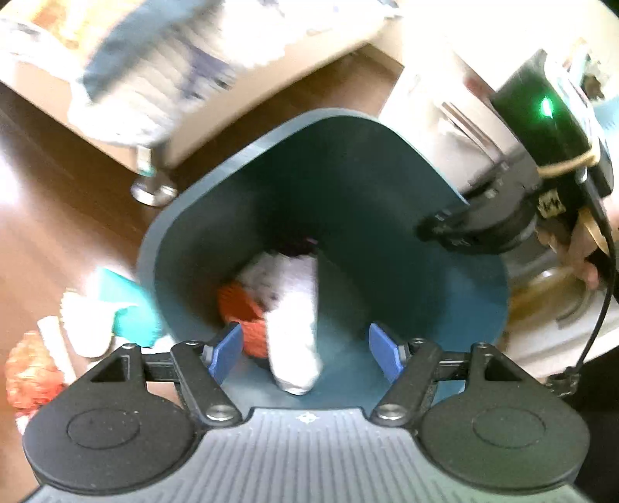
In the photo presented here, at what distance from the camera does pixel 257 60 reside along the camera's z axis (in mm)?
223

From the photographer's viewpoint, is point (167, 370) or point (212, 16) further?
point (212, 16)

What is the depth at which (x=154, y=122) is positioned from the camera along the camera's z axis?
0.715 feet

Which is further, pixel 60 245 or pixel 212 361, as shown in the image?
pixel 60 245

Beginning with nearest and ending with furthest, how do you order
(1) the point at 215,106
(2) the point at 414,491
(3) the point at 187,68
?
(2) the point at 414,491, (3) the point at 187,68, (1) the point at 215,106

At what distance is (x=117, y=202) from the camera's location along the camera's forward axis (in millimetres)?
431

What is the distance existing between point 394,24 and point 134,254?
1.534 meters

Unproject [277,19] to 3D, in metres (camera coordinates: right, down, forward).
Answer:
(-0.034, -0.275, 0.253)

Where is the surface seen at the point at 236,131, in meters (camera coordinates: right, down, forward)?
(-0.162, -0.290, 0.615)

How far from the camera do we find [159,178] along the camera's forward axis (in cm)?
44.9

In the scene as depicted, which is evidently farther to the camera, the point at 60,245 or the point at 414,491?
the point at 60,245

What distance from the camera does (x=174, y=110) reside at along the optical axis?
229 millimetres

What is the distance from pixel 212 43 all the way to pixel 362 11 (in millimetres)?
521

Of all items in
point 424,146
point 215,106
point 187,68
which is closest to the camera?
point 187,68

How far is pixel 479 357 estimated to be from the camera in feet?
0.255

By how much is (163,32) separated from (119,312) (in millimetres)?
361

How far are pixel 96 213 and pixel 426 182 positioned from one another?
496mm

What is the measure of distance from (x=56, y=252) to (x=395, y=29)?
5.333 ft

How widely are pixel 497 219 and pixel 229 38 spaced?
26.7cm

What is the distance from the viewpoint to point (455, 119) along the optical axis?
1.077ft

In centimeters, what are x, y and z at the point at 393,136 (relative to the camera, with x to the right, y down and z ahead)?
(7.0, -9.8, 21.6)

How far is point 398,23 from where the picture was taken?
1.067m

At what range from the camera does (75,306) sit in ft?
1.086
